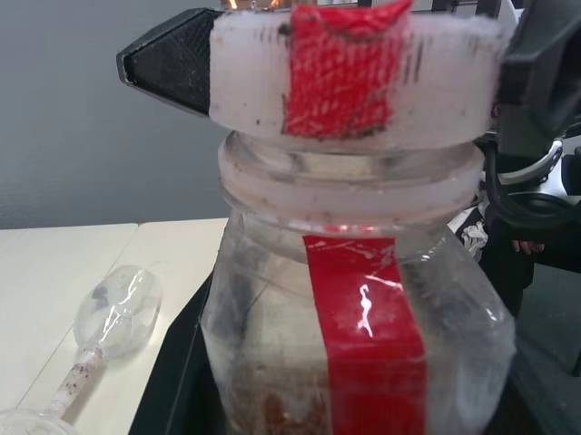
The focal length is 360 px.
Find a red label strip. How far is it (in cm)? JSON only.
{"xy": [346, 50], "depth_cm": 5.1}
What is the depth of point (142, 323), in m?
0.339
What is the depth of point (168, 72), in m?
0.077
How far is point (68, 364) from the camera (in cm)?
35.1
